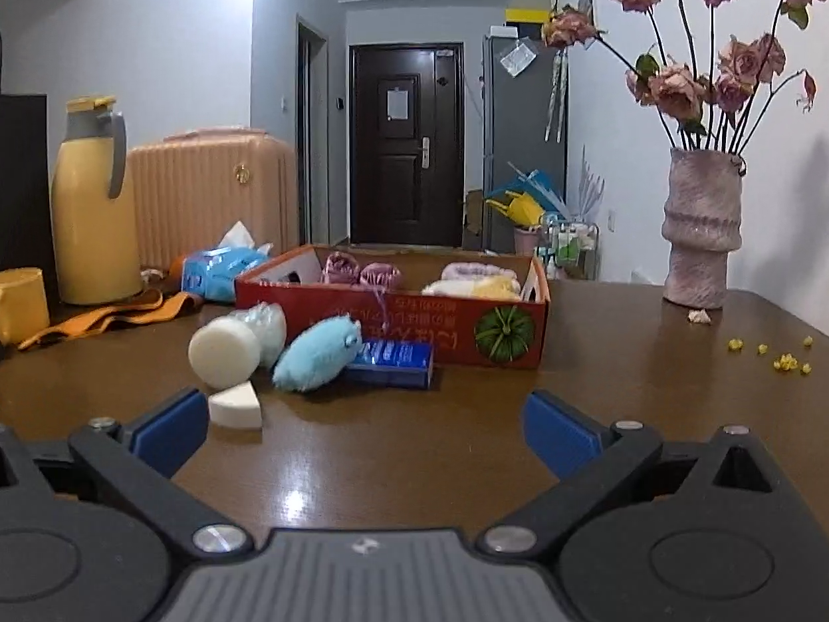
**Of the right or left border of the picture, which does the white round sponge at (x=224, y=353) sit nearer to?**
left

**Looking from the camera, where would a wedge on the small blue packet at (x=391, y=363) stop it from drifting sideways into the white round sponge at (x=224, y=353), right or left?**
left

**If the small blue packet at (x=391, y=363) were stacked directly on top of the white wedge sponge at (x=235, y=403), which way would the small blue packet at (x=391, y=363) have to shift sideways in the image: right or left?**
left

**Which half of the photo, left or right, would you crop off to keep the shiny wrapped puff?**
right

